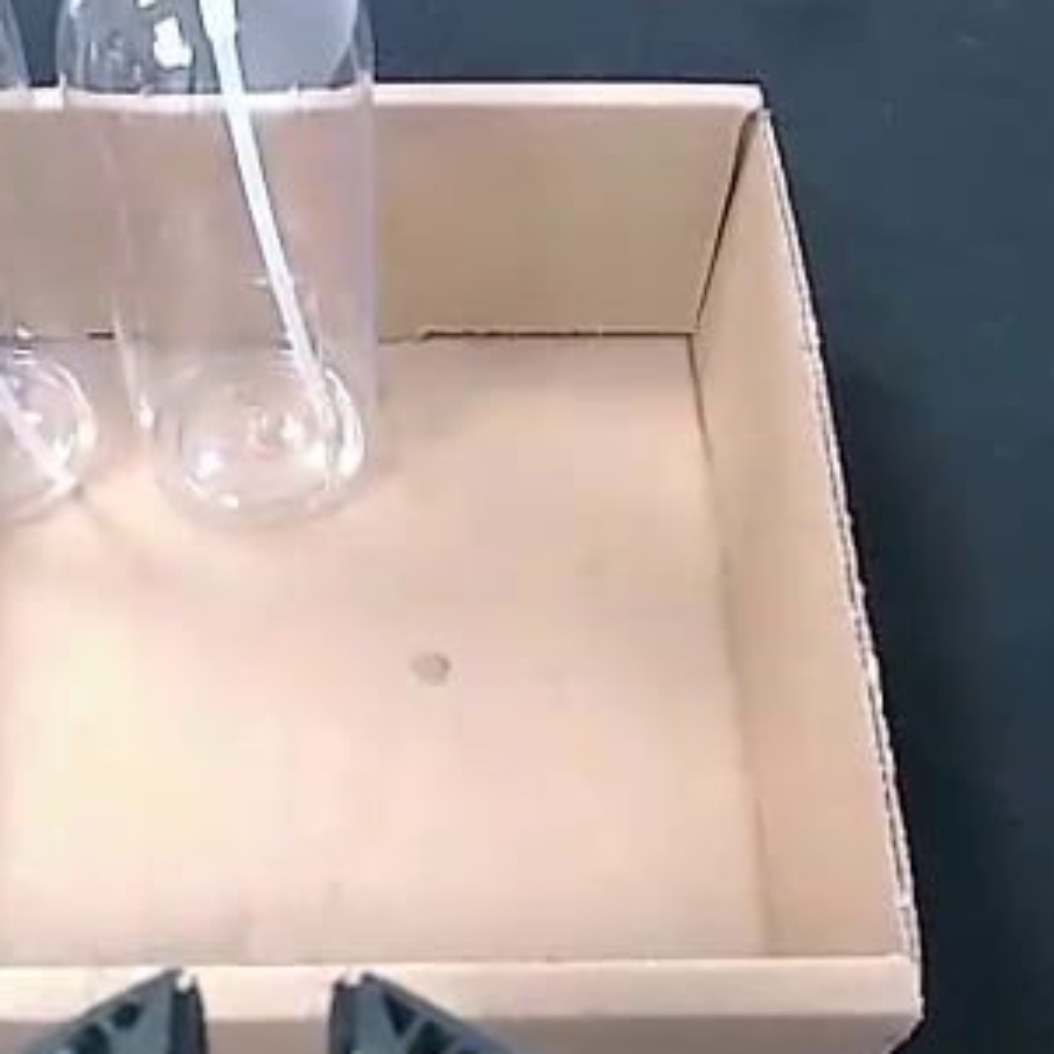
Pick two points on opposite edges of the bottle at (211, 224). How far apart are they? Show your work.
Real size ≈ 3.9 cm
Edge pixels: (117, 227), (373, 221)
Apparent size = √((373 − 117)² + (227 − 221)²) = 256 px
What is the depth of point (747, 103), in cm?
26.2
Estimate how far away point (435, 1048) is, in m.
0.121
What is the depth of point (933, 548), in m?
0.281
